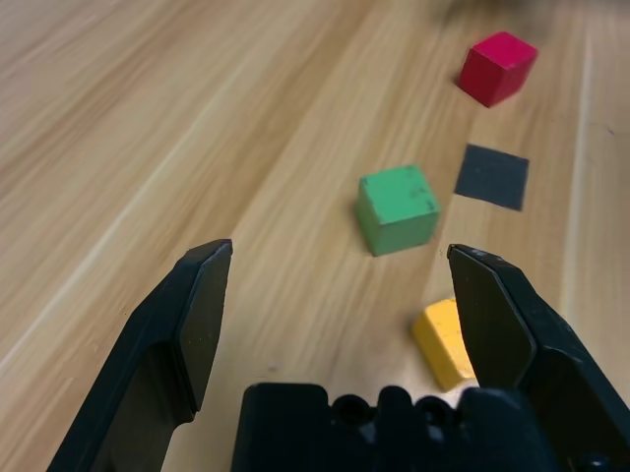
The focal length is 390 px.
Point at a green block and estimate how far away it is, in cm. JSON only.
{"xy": [397, 209], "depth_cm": 23.1}
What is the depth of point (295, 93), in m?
0.349
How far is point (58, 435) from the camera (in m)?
0.207
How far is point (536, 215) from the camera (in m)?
0.268
